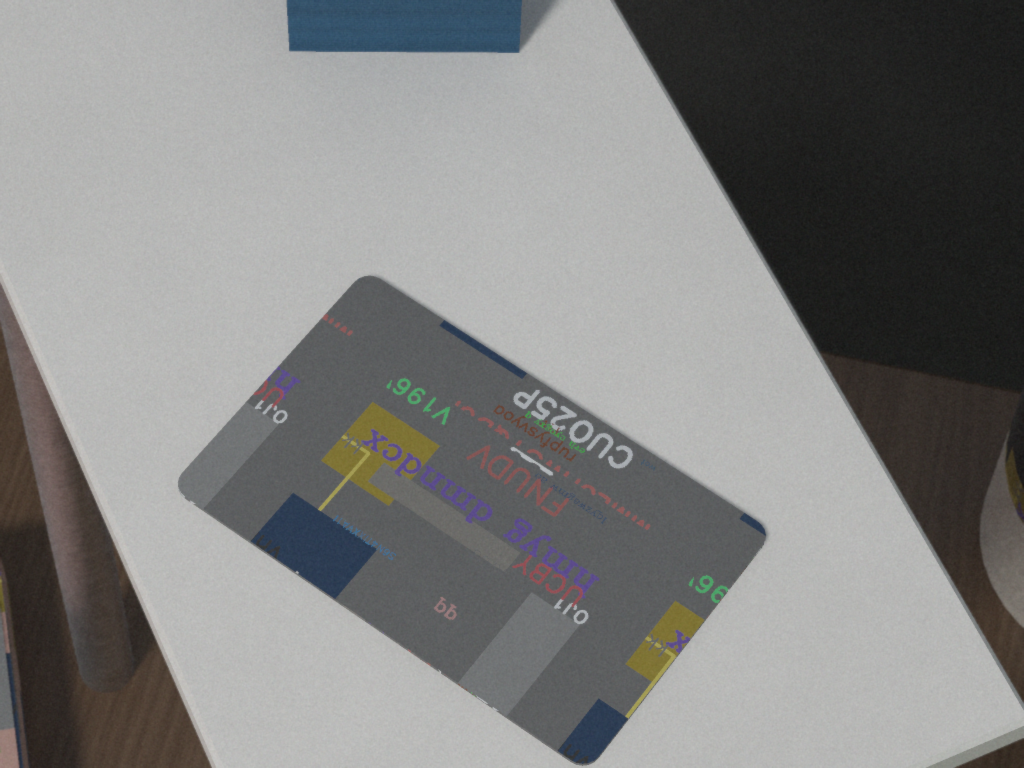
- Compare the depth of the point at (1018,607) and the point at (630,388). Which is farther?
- the point at (1018,607)
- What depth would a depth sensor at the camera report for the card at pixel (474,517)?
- about 50.6 cm
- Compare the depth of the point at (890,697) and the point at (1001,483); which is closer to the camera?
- the point at (890,697)
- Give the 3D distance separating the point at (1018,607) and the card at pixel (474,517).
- about 31.9 cm
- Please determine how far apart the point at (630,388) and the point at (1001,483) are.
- about 27.9 cm
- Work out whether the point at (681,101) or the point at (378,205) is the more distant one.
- the point at (681,101)
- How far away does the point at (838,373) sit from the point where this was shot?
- about 83.2 cm
